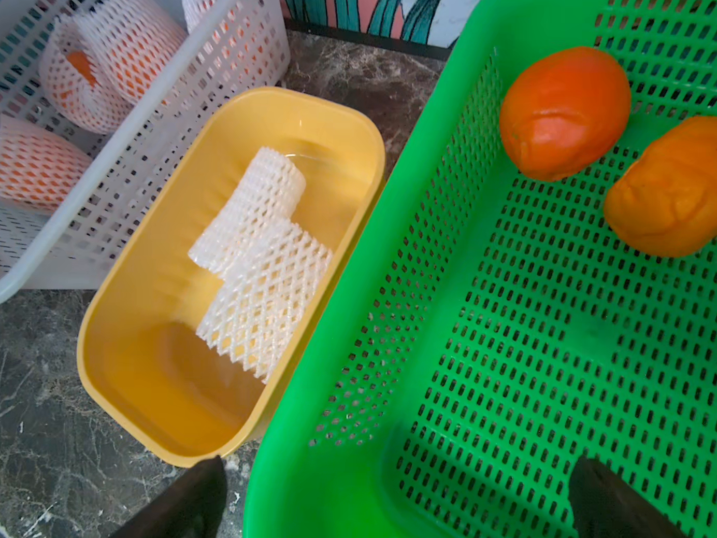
Q1. Which border of the image, left or right, is farther from the orange @ <567, 102>?
A1. left

Q2. If a hook dragged the yellow tray @ <183, 398> horizontally until it lined up with the picture's centre, would it move right or left?
A2. right

